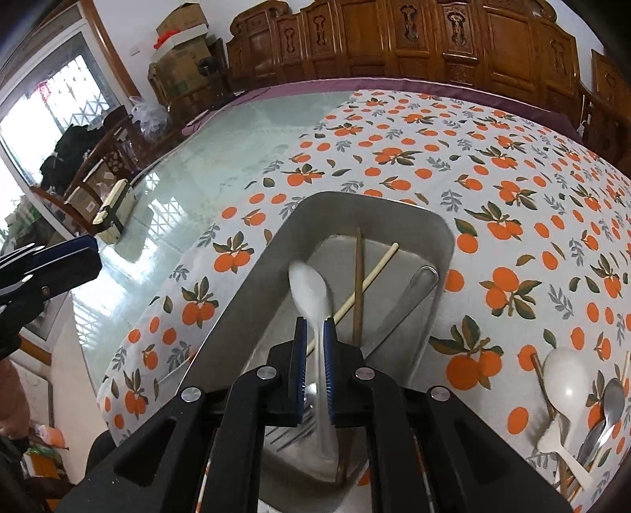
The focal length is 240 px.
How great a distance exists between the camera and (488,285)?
164mm

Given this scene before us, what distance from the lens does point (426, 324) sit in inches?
6.44

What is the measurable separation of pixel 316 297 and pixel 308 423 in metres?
0.096

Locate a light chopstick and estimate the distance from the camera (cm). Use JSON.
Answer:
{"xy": [375, 272], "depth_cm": 19.4}

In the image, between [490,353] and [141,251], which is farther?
[141,251]

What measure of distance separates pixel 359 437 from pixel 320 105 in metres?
0.589

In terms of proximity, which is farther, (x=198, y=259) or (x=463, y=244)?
(x=198, y=259)

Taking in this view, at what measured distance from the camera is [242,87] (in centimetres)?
136.3

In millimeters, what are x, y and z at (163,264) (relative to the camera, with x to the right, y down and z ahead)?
(-215, -2, 300)

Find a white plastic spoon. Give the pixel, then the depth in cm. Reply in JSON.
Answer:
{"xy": [312, 292], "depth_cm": 18.7}

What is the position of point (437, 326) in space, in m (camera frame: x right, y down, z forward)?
(0.092, 0.045, 0.162)

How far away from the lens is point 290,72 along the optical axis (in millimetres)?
1112

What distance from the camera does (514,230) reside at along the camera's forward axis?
0.180 metres

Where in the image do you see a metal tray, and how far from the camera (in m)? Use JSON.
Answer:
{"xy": [252, 284], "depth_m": 0.170}

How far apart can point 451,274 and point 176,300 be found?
11.16 inches

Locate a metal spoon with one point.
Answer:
[613, 395]

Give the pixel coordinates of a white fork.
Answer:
(564, 454)

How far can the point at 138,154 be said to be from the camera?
104.2 cm

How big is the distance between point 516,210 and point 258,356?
299 mm

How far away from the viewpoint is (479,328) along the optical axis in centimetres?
14.9

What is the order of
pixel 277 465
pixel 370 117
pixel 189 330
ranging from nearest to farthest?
pixel 277 465 → pixel 189 330 → pixel 370 117

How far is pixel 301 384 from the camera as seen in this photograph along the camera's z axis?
0.078 m
